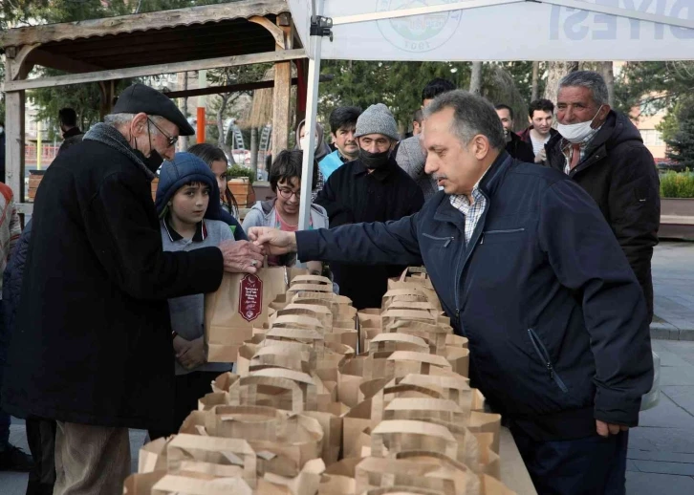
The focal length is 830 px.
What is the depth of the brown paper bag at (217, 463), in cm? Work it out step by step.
Edges: (166, 447), (256, 464)
Real span ≈ 17.2 cm
Span in the image = √((256 − 166)² + (464 − 447)²) = 92 px
Distance = focal length × real span ÷ span in the image = 830 × 17.2 ÷ 92 = 155.2 cm
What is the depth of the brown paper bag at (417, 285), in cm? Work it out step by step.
Edges: (388, 286), (441, 306)
Real span ≈ 22.1 cm
Span in the image = √((441 − 388)² + (306 − 286)²) = 57 px
Distance = focal length × real span ÷ span in the image = 830 × 22.1 ÷ 57 = 321.8 cm
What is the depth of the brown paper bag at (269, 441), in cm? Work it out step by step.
Edges: (183, 425), (322, 452)
Real span ≈ 30.2 cm
Span in the image = √((322 − 183)² + (452 − 425)²) = 142 px
Distance = focal length × real span ÷ span in the image = 830 × 30.2 ÷ 142 = 176.5 cm
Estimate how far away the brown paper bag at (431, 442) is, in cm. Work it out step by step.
Edges: (370, 433), (478, 450)
Real span ≈ 22.1 cm
Span in the image = √((478 − 370)² + (450 − 433)²) = 109 px
Distance = focal length × real span ÷ span in the image = 830 × 22.1 ÷ 109 = 168.3 cm
